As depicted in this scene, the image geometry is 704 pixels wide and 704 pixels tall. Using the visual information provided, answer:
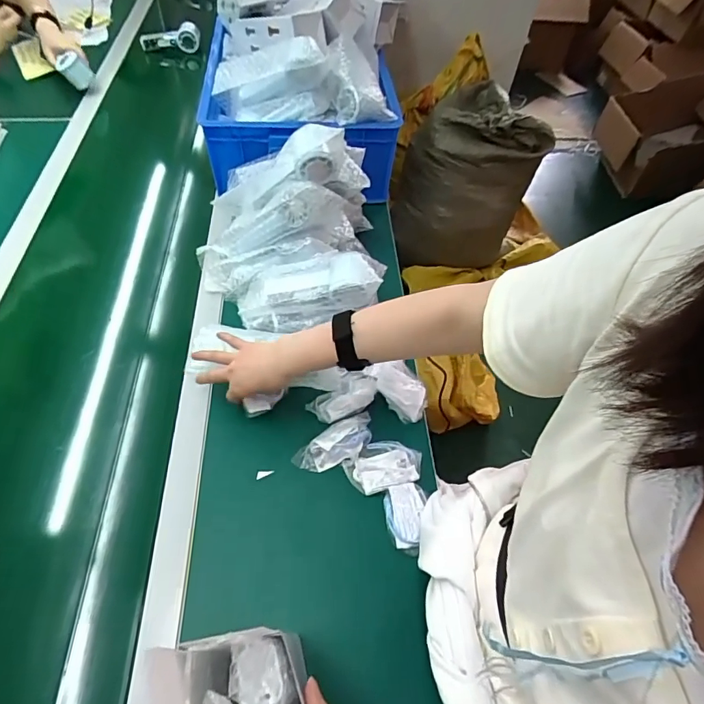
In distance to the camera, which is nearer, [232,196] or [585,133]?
[232,196]

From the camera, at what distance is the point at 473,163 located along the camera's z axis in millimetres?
1536

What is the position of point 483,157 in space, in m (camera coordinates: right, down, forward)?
(0.439, -0.650, 1.513)

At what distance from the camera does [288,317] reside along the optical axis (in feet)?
2.124

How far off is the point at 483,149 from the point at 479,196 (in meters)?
0.162

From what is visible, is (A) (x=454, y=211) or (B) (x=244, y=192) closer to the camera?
(B) (x=244, y=192)

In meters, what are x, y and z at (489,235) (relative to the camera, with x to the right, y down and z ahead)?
(0.519, -0.440, 1.711)

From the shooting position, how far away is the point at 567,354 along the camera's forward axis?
0.278m

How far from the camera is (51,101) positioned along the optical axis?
1.060m

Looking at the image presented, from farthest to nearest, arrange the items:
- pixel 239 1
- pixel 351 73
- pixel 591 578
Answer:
pixel 239 1
pixel 351 73
pixel 591 578

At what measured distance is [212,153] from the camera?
791 millimetres

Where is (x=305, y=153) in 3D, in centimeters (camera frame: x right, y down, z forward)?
(-6.3, -27.1, 61.8)

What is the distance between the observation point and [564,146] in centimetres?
234.9

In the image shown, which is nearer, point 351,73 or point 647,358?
point 647,358

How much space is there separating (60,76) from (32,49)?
260 mm

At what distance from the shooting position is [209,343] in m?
0.607

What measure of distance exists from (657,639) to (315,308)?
50.6 cm

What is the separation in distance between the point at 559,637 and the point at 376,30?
1.004 meters

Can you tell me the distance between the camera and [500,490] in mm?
451

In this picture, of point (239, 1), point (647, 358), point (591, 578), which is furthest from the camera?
point (239, 1)

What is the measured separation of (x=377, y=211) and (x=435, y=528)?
610 mm

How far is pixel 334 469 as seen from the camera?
589mm

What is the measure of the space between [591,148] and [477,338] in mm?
2508
